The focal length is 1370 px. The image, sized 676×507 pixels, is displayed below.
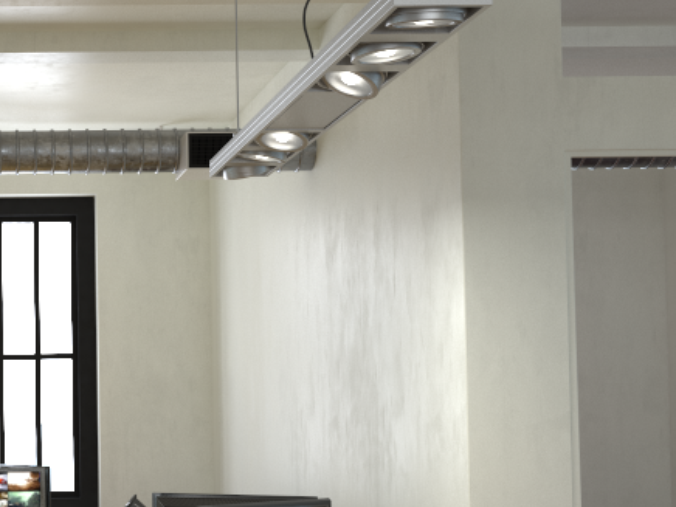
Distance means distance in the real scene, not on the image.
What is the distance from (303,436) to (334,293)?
1.36 metres

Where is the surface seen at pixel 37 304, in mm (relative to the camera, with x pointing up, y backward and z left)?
(-500, -14137, 3040)

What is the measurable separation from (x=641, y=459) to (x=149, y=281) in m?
5.35

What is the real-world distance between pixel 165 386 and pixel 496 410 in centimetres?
695

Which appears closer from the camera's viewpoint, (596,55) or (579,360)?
(596,55)

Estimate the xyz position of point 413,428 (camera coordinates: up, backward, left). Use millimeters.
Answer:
(-1022, -8365, -425)

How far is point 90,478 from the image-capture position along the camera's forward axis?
45.8 feet

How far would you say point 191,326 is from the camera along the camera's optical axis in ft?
46.7

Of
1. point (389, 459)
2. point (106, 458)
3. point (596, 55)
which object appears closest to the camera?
point (389, 459)

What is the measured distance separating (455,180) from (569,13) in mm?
3191

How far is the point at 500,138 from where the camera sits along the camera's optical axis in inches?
307

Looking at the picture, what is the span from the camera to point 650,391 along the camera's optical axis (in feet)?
50.6

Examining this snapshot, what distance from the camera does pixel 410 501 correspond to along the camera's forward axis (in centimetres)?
839

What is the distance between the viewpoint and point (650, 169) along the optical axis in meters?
15.7

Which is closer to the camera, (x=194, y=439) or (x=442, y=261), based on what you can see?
(x=442, y=261)

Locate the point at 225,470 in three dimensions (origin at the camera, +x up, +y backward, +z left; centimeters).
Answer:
(-211, -1354, 105)

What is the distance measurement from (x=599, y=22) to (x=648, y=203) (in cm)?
508

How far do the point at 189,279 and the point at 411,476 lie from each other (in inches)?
248

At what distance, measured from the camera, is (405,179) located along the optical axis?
8.57 meters

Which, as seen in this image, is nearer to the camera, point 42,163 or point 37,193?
point 42,163

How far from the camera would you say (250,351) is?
12518 millimetres

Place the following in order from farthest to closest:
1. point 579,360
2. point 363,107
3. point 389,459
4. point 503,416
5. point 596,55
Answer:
point 579,360, point 596,55, point 363,107, point 389,459, point 503,416

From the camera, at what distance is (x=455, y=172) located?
307 inches
